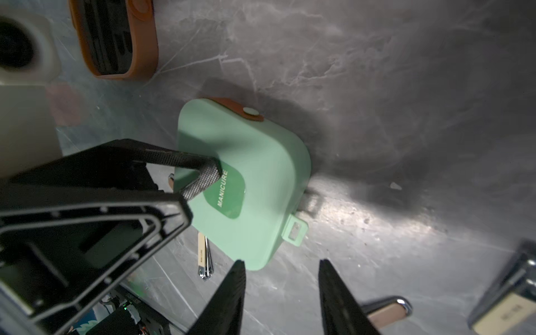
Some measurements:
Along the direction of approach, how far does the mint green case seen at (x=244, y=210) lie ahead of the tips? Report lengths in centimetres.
Roughly 3.9 cm ahead of the tips.
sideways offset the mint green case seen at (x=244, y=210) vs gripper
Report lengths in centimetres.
1.9 cm to the left.
